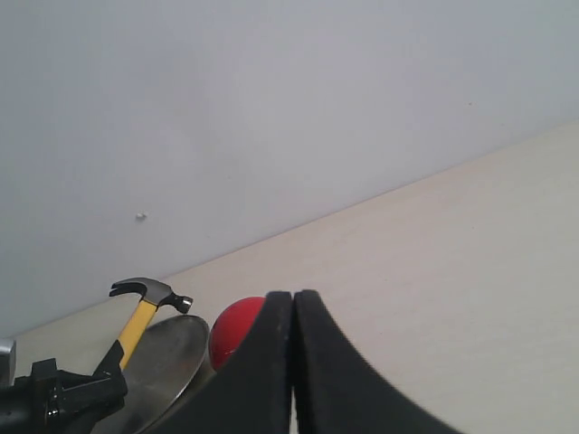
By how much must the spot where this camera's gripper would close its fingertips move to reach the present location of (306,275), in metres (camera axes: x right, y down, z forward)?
(0.022, 0.066, 0.471)

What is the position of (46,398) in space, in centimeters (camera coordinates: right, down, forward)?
(-19.4, 15.9, 36.1)

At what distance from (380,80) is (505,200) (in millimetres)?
223

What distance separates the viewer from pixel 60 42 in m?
0.632

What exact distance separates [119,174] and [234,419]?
72.3 centimetres

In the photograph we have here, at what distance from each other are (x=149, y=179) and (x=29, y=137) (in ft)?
0.647

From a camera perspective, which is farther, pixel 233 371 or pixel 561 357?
pixel 561 357

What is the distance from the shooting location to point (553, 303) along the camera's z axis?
36.9cm

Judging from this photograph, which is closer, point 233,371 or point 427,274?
point 233,371

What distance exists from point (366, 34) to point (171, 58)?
0.269 meters

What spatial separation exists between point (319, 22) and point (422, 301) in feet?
1.212

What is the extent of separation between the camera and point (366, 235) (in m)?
0.606

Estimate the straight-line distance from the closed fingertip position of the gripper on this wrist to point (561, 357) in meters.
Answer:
0.294

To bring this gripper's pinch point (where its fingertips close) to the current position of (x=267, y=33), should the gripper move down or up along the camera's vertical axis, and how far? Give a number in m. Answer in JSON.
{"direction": "up", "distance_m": 0.255}

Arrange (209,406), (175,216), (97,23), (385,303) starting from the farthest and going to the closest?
(175,216) > (97,23) > (385,303) > (209,406)

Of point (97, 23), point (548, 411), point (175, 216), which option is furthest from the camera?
point (175, 216)

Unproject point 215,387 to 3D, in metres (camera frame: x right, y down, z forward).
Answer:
(-0.012, 0.031, 0.074)

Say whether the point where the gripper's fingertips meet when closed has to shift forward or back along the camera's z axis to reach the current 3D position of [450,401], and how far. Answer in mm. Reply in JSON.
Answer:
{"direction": "forward", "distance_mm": 216}

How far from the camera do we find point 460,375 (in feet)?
1.153

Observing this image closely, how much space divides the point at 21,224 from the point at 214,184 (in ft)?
1.236

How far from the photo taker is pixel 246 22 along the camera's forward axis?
0.589 metres

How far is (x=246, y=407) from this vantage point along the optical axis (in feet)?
0.221

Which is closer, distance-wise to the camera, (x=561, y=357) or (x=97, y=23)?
(x=561, y=357)

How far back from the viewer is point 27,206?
0.786m

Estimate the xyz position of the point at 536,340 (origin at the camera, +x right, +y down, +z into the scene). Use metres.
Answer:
(0.191, 0.108, 0.347)

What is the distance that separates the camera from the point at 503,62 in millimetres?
579

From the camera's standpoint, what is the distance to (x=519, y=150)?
0.611 meters
